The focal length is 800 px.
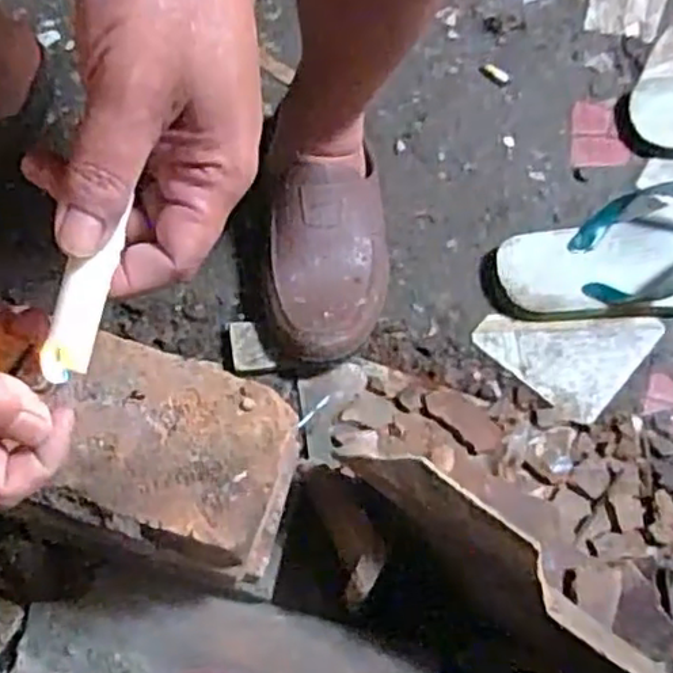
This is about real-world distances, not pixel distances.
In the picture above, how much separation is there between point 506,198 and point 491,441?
0.846 ft

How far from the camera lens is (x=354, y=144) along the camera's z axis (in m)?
0.731

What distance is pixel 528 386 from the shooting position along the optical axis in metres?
0.725

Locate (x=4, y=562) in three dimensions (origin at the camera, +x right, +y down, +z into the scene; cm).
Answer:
(-25.8, 17.4, 57.6)

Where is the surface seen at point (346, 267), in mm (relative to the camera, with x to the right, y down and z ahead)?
(6, -53, 706)

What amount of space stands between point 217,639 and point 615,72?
0.702m

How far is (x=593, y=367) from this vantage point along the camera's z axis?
74.0 cm

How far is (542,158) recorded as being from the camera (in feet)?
2.777

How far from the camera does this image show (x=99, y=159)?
0.913ft

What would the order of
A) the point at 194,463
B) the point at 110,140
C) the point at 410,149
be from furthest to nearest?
the point at 410,149
the point at 194,463
the point at 110,140

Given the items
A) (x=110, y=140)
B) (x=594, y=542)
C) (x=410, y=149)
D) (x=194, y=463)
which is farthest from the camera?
(x=410, y=149)

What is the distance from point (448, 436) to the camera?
2.218ft

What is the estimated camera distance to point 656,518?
2.183 ft

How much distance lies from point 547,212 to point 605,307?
118 millimetres

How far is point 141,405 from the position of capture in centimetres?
44.7

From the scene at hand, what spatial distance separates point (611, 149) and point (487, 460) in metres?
0.362

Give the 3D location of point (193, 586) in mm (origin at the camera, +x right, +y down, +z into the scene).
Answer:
(-105, 183, 552)

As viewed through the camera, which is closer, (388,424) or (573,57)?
(388,424)

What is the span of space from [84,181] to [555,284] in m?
0.550

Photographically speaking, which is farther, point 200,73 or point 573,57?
point 573,57

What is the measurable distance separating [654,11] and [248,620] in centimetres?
76.7

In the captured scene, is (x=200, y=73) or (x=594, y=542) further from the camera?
(x=594, y=542)

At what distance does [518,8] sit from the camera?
3.067 feet
